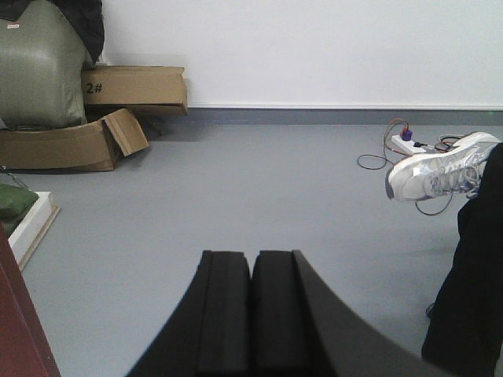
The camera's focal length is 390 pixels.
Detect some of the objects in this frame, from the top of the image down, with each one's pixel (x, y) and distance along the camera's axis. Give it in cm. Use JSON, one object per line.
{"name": "green bag", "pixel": [42, 56], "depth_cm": 167.9}
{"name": "brown cardboard box", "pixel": [144, 89], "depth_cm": 197.7}
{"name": "brown cardboard box", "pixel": [100, 144], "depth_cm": 182.2}
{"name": "white power strip", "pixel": [408, 147], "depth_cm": 213.3}
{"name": "white sneaker", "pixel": [422, 176], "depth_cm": 84.0}
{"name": "white box", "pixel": [23, 241], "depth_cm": 138.0}

